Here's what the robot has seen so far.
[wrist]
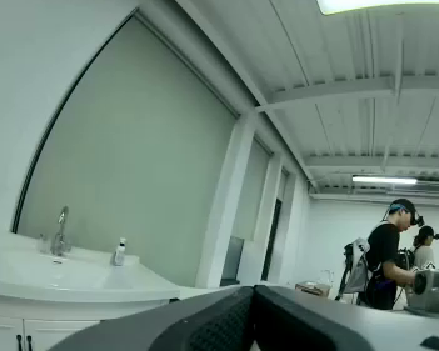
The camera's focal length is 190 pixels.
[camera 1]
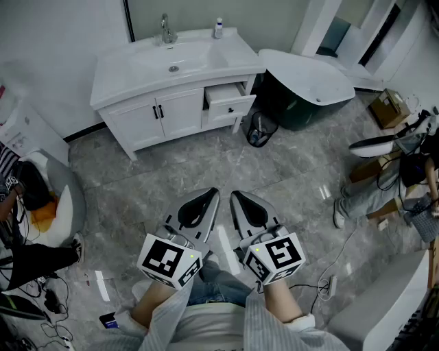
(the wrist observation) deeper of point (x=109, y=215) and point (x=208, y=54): point (x=208, y=54)
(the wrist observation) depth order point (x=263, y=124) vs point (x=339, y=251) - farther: point (x=339, y=251)
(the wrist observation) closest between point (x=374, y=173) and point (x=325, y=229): point (x=374, y=173)
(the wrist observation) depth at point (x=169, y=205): 5.0 feet
